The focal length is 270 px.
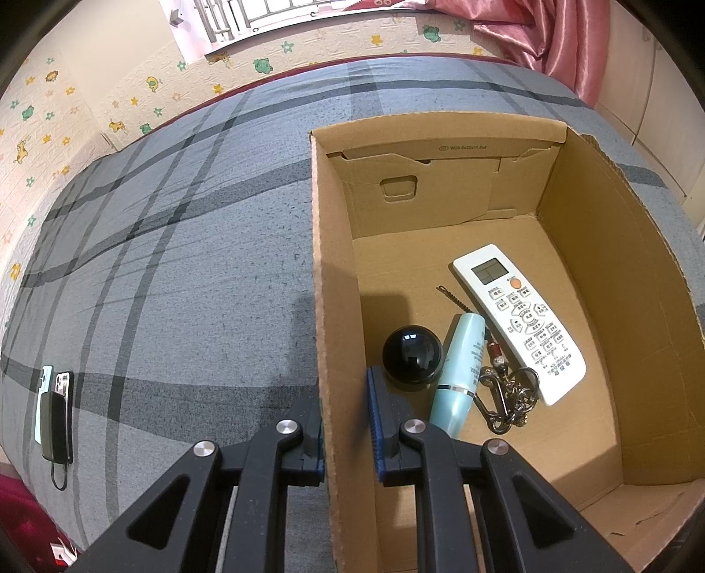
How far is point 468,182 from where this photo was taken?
195 millimetres

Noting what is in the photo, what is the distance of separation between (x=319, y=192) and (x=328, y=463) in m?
0.12

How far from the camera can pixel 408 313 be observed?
20.6cm

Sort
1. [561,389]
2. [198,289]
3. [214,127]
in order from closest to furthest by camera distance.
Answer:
[561,389]
[198,289]
[214,127]

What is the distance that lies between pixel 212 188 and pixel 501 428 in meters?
0.46

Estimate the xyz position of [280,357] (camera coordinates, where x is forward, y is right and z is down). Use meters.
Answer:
(0.211, -0.054, 0.041)

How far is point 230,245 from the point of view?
0.934ft

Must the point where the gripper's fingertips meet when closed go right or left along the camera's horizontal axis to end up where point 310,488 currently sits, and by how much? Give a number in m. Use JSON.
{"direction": "left", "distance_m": 0.026}

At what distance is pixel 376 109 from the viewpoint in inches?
15.04

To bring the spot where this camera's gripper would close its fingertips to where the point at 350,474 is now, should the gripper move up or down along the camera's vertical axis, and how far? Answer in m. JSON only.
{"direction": "down", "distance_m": 0.023}

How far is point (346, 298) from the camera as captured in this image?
0.13 m

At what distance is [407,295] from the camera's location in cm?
21.2

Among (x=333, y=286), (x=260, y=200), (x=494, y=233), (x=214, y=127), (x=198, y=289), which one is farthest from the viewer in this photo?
(x=214, y=127)

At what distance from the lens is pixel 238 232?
0.962 ft

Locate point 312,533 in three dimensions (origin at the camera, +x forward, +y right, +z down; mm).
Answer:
(138, -25, 157)

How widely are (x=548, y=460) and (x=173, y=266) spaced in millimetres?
432

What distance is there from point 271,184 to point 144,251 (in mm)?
224

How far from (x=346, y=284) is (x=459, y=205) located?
0.15m

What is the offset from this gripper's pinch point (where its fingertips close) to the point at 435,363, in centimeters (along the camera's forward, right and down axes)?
(2.4, 5.3, 0.0)

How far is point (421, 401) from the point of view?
173mm

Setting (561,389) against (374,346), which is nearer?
(561,389)

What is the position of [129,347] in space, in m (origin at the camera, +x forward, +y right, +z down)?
(0.243, -0.259, 0.050)

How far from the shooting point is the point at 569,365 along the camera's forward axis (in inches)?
5.40

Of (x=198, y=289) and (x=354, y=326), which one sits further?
(x=198, y=289)

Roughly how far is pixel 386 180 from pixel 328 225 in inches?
3.73

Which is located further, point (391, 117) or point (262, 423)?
point (262, 423)

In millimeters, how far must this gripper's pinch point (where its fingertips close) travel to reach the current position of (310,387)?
75
